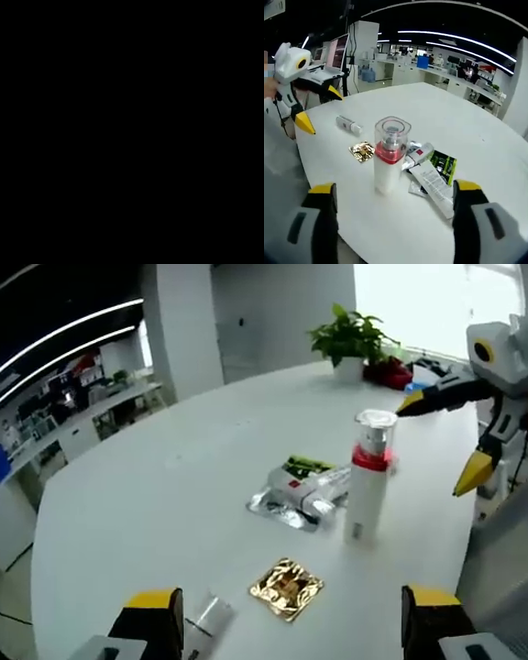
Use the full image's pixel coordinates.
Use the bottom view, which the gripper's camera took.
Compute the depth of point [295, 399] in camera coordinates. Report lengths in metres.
0.816 m

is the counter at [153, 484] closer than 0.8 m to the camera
Yes

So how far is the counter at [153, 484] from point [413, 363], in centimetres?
136.1 cm

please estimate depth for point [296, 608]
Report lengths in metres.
0.209 m

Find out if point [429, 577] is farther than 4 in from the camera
Yes

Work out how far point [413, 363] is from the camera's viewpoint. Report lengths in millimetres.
1036 mm

